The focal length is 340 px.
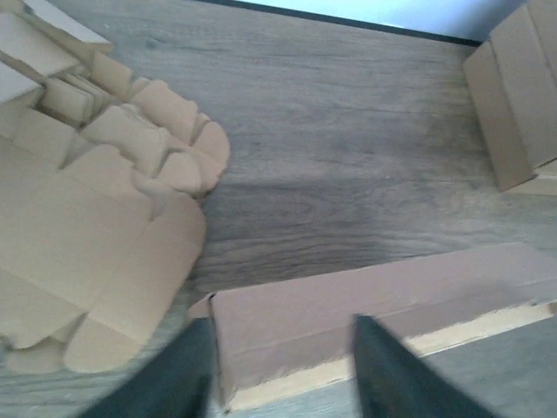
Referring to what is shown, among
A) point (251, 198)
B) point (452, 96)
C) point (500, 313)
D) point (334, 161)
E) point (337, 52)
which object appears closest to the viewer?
point (500, 313)

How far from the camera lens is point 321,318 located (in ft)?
0.597

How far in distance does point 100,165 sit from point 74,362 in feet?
0.595

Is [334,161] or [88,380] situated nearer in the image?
[88,380]

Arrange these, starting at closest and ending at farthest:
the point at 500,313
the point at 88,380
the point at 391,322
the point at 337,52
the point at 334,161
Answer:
1. the point at 391,322
2. the point at 500,313
3. the point at 88,380
4. the point at 334,161
5. the point at 337,52

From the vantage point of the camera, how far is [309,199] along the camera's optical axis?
44.0 centimetres

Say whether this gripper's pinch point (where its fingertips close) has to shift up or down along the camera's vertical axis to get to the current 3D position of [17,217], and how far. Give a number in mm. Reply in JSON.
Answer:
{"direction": "up", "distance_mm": 30}

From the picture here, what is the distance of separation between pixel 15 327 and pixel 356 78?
526 millimetres

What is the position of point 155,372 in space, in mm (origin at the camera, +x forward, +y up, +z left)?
(62, -29, 23)

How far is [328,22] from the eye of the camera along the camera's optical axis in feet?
1.888

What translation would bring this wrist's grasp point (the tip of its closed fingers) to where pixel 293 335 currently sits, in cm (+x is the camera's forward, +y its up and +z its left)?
(7.5, -2.7, -0.5)

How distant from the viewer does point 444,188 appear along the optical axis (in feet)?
1.707

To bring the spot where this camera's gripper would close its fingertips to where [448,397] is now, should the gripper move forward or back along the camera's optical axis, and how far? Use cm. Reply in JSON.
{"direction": "back", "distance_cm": 4.2}

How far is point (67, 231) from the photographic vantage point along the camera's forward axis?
0.314 meters

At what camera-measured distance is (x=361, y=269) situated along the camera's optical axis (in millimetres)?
223

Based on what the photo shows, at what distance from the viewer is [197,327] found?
8.1cm

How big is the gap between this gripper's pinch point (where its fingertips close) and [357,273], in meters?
0.132

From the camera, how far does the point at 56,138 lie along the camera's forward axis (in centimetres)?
32.8

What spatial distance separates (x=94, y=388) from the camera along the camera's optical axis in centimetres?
30.5

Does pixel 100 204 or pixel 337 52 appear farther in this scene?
pixel 337 52

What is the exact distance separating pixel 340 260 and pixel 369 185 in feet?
0.396

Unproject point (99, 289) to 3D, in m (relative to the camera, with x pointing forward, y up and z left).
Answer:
(0.308, -0.071, 0.166)

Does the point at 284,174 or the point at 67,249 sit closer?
the point at 67,249

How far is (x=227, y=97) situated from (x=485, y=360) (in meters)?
0.485

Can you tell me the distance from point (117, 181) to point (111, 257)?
0.250 ft

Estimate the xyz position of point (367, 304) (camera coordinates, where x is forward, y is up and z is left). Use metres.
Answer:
(0.195, -0.053, -0.049)

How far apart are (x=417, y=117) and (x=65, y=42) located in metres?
0.494
